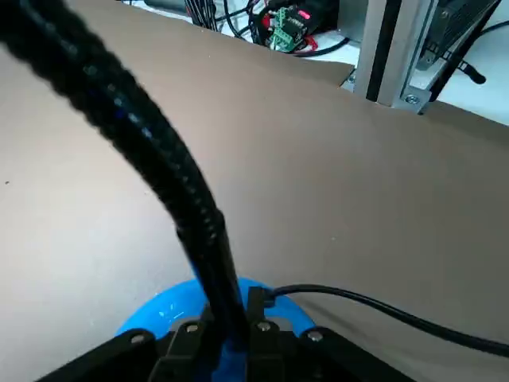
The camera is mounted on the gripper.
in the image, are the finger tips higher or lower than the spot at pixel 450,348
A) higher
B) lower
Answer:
A
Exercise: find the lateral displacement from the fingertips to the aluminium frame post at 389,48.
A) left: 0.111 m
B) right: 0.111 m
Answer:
B
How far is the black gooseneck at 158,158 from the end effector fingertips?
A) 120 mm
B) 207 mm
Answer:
A
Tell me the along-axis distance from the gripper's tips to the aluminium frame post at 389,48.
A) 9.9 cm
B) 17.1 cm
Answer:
A
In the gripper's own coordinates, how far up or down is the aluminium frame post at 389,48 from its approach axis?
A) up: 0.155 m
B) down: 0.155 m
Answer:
A
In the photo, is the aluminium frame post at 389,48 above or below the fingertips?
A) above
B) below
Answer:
A
